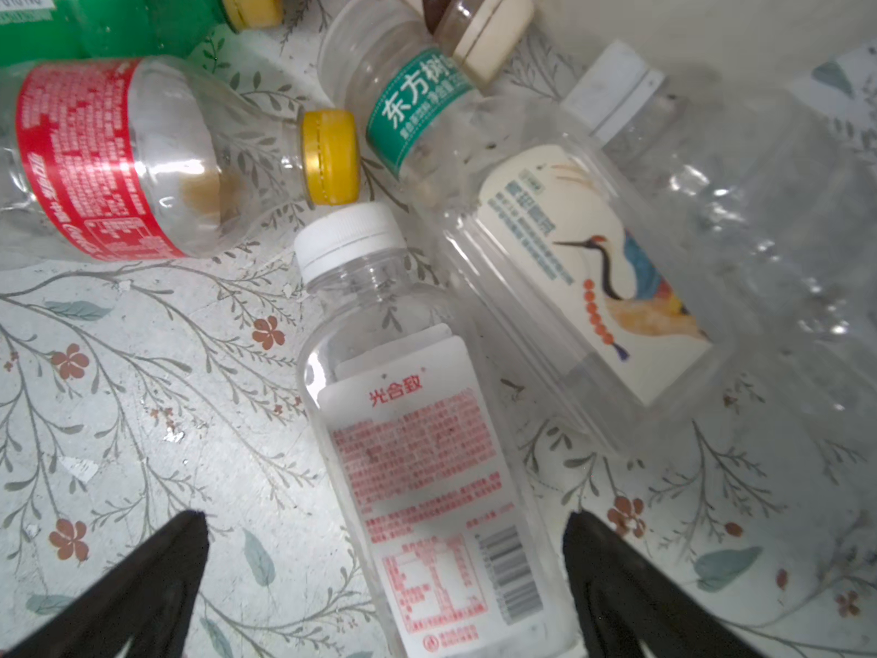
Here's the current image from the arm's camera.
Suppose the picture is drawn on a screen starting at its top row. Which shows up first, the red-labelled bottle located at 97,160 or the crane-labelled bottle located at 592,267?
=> The red-labelled bottle
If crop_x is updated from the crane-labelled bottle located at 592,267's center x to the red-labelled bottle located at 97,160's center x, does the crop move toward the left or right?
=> Left
